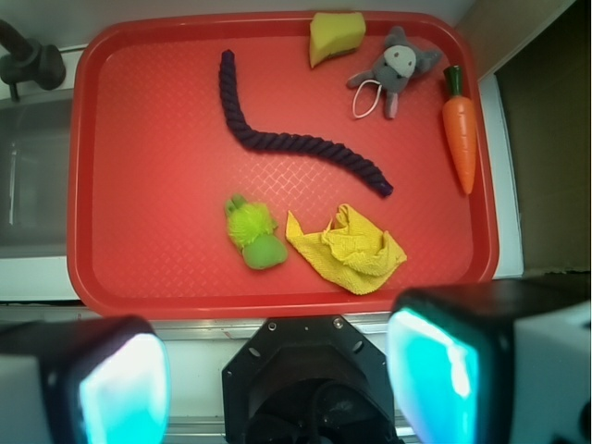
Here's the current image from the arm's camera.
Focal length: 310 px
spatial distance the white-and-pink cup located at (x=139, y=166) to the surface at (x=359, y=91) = white-and-pink cup not found
gray animal pixel = (x=398, y=69)
